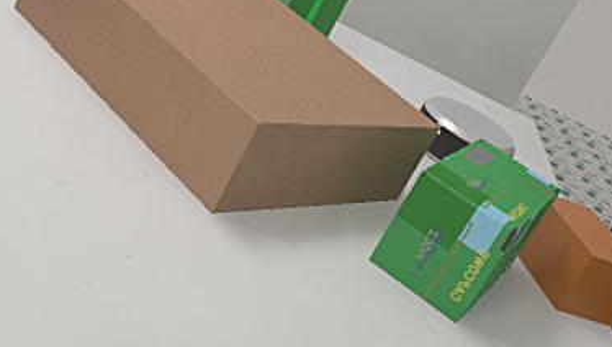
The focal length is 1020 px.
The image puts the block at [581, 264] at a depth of 68.7 centimetres.
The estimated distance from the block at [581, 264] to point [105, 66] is 33.7 centimetres.
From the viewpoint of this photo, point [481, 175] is 64.0 centimetres away.
